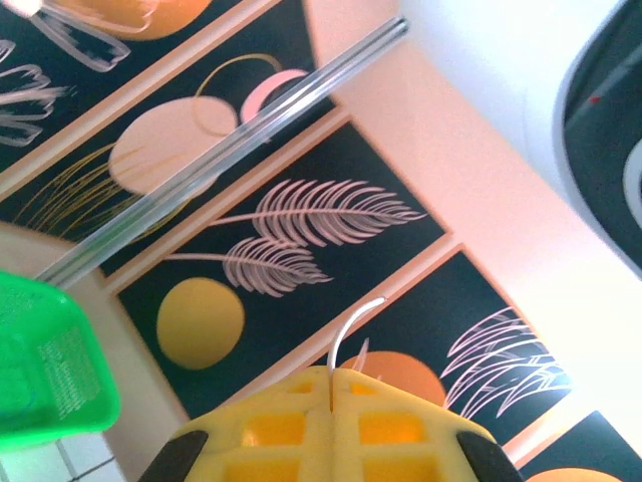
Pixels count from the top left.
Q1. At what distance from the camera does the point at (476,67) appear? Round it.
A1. Somewhere near 247 cm.

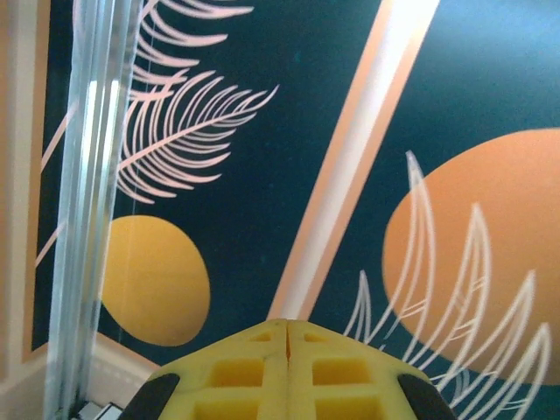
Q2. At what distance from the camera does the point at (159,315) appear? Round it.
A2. Somewhere near 43 cm.

